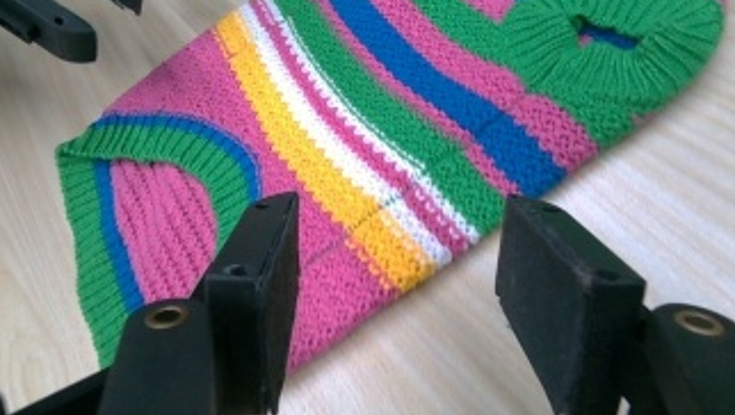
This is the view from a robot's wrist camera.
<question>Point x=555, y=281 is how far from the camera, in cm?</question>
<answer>Close to 7.9 cm.</answer>
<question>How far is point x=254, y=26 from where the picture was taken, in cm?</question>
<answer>The camera is 22.5 cm from point x=254, y=26.</answer>
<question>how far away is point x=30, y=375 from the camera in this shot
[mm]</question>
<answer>About 191 mm.</answer>
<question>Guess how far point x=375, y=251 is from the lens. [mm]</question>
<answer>The camera is 161 mm from point x=375, y=251.</answer>
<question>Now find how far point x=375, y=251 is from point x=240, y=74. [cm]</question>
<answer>It comes to 10.8 cm.</answer>
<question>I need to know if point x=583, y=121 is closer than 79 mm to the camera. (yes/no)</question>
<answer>no</answer>
